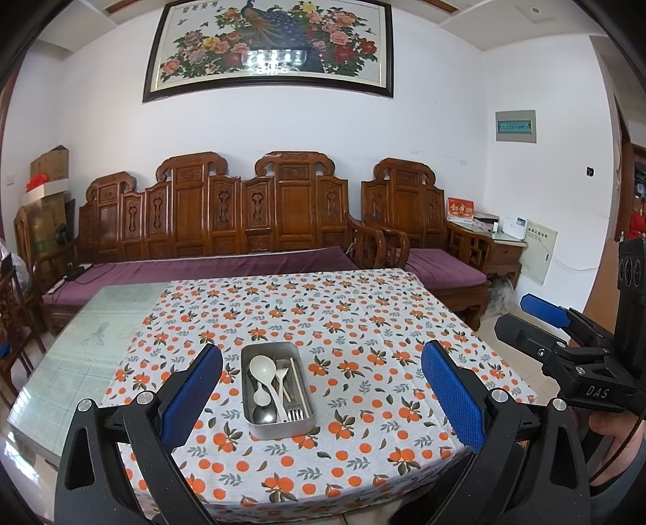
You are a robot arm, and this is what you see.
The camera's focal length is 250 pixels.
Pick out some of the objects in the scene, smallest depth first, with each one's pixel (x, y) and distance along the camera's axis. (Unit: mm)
1. orange print tablecloth: [381, 434]; 369 mm
2. silver fork: [294, 414]; 396 mm
3. metal spoon: [267, 414]; 396 mm
4. white ladle: [262, 367]; 481 mm
5. gray rectangular tray: [280, 351]; 536 mm
6. carved wooden sofa: [198, 220]; 1446 mm
7. wooden side table: [504, 261]; 1489 mm
8. carved wooden sofa: [402, 200]; 1689 mm

